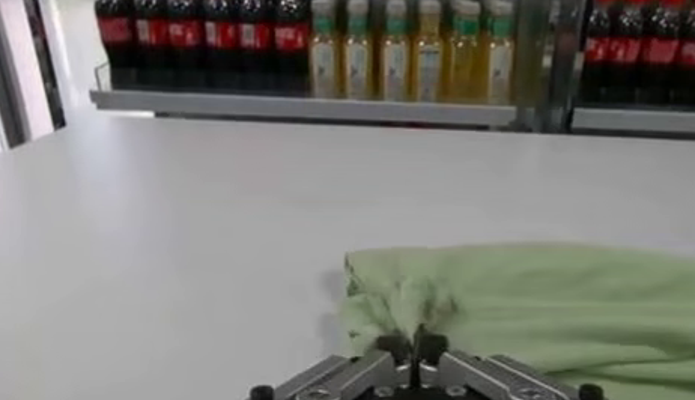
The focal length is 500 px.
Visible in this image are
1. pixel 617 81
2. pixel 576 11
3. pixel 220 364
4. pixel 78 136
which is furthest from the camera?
pixel 617 81

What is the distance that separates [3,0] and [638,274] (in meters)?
2.049

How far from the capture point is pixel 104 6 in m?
1.029

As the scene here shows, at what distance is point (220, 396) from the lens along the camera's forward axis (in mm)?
211

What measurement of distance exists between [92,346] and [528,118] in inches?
36.05

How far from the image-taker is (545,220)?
36.9cm

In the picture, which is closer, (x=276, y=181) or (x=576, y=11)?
(x=276, y=181)

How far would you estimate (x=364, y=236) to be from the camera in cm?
34.1

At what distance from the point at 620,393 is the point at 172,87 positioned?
3.417 feet

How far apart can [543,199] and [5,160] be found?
0.466 m

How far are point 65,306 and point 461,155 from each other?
1.193 feet

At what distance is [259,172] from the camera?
17.71 inches

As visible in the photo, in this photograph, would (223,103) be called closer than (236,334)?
No

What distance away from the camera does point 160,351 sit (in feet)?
0.775

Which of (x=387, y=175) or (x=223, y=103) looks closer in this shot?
(x=387, y=175)

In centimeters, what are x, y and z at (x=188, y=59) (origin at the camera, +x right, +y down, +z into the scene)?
(-32.5, -28.8, 105.7)

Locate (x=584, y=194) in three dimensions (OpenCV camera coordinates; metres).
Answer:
(0.204, -0.005, 0.414)

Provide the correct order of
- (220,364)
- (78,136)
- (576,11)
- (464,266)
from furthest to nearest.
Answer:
1. (576,11)
2. (78,136)
3. (464,266)
4. (220,364)

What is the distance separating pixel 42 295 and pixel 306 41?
846 mm

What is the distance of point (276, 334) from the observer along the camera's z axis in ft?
0.813

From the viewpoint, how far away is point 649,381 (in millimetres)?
234

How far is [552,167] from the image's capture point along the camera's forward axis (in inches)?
18.52

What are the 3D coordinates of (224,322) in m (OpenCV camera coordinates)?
(-0.062, 0.063, 0.256)
